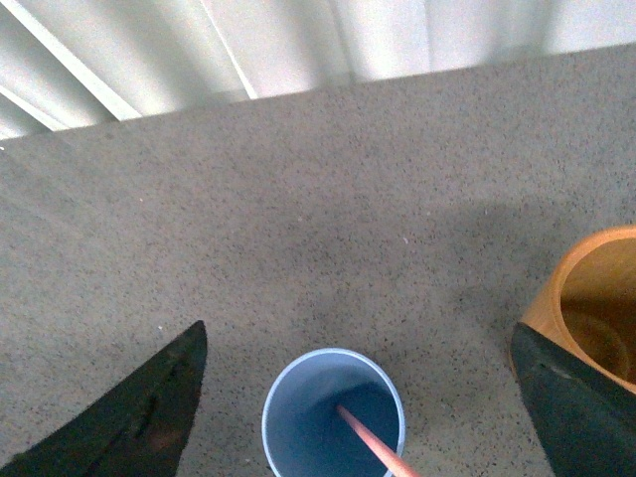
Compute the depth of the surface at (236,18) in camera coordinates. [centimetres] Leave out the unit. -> 38.9
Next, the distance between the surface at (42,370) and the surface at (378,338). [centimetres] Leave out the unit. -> 34.0
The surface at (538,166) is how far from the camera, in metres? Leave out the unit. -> 0.350
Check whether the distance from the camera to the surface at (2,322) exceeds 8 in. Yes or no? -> yes
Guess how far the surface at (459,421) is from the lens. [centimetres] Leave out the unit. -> 28.0
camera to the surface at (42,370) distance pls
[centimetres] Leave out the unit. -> 39.6
